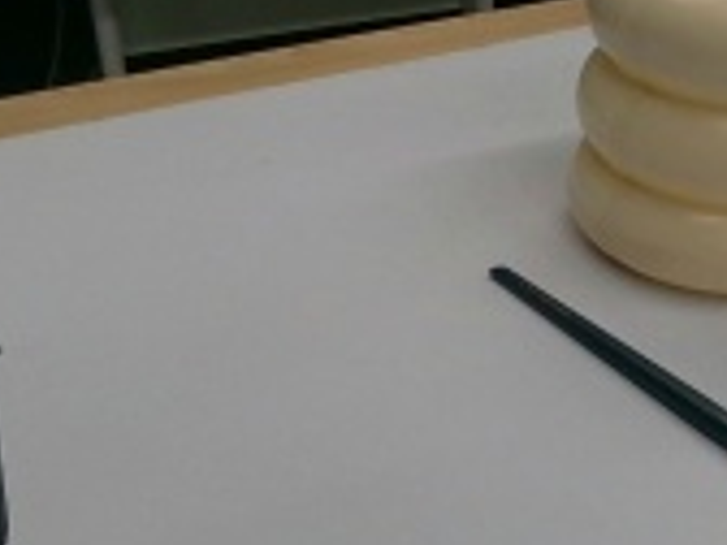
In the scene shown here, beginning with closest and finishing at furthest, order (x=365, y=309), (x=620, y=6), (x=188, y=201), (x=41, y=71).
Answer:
(x=620, y=6), (x=365, y=309), (x=188, y=201), (x=41, y=71)

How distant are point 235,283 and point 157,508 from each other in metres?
0.102

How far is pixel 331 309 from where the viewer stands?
304 mm

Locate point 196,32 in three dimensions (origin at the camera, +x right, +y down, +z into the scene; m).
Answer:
(-0.300, -0.430, 1.706)

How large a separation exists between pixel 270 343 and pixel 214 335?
0.062 ft

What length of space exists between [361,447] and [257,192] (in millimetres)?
150

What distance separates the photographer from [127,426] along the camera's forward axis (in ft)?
0.848

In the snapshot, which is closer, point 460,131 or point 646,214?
point 646,214

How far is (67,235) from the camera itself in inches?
13.60

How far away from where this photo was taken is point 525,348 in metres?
0.288

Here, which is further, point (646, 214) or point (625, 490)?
point (646, 214)

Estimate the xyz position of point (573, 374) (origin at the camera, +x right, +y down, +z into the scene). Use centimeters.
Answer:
(6.2, 3.0, 27.7)

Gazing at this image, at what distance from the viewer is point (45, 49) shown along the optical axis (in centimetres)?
167.3

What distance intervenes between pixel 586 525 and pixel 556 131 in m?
0.224

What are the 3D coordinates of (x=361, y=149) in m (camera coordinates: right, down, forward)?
(-0.001, -0.052, 0.403)

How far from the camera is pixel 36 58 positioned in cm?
167.8

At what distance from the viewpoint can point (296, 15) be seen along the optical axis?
1.754 meters

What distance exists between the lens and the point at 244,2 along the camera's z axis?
1.712m

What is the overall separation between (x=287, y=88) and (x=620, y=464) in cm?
27.7

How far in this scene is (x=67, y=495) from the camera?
23.7 centimetres

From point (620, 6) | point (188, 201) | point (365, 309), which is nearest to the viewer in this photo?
point (620, 6)

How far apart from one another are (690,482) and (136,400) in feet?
0.503

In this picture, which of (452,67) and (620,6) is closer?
(620,6)
